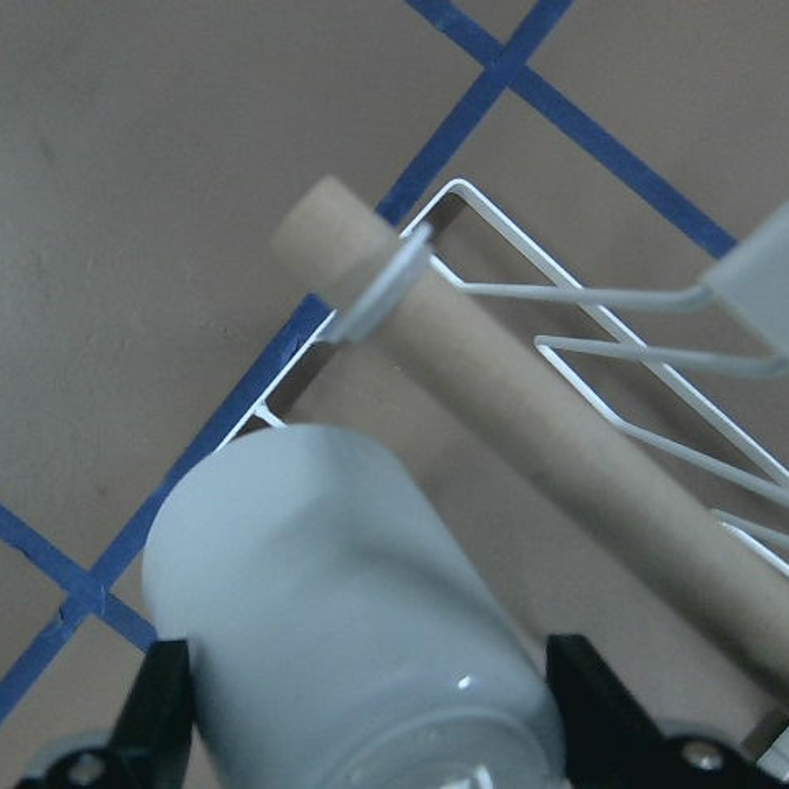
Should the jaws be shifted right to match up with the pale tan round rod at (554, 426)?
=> yes
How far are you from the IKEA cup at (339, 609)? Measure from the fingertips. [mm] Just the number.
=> 32
